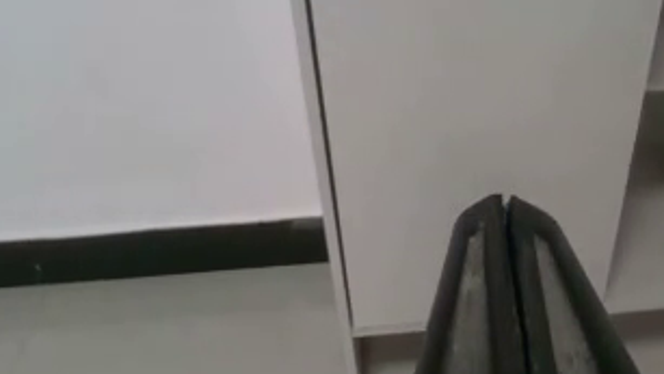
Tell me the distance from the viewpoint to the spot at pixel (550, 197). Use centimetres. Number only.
55.5
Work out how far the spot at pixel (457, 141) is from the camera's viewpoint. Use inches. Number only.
20.7
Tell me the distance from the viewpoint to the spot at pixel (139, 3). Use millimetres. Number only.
744
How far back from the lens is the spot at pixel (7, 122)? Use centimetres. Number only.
81.3
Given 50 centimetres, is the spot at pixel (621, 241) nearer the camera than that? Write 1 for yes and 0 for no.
0
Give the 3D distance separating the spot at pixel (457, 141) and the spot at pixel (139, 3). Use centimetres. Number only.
38.1
